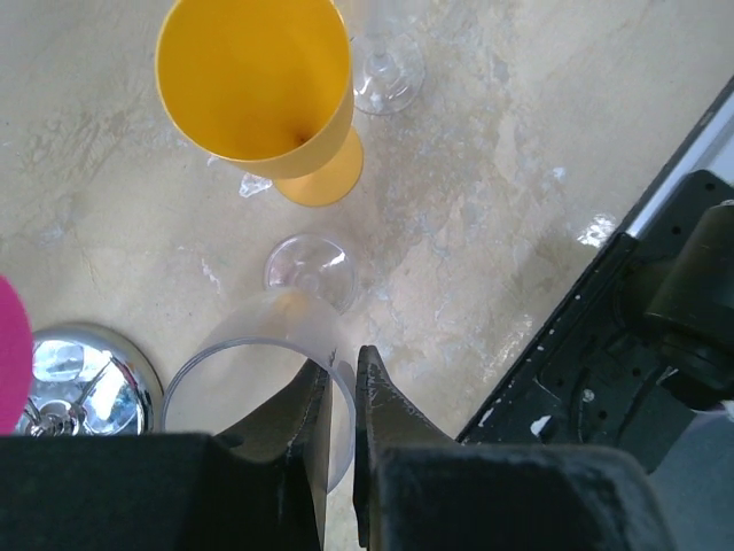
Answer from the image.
Prompt: the camera and point column 138, row 429 more than 18 cm apart?
Response: yes

Prompt: the camera and point column 56, row 304 more than 80 cm apart?
Response: no

Prompt: the camera and point column 446, row 167 more than 50 cm apart?
Response: no

Prompt: the camera and point column 302, row 53 more than 40 cm apart?
Response: no

Prompt: the camera and point column 188, row 474 more than 2 cm apart?
Response: yes

Prompt: the camera and point column 317, row 59 more than 30 cm apart?
Response: no

Prompt: Compute the norm of the vector from point column 496, row 76 to point column 188, row 474. (in cm)
Response: 37.1

Prompt: From the camera, how far is point column 496, row 76? (in cm)
Response: 34.3

